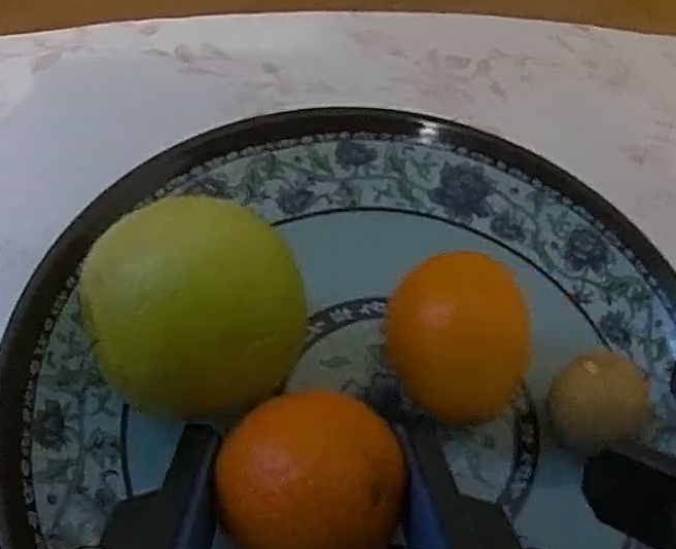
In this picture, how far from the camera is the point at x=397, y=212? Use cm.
17.4 centimetres
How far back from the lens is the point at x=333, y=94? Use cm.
21.4 centimetres
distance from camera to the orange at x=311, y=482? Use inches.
3.8 inches
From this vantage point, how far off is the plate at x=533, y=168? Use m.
0.176 metres
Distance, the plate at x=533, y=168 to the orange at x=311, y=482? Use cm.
11.8 centimetres
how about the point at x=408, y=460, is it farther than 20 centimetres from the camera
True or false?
false
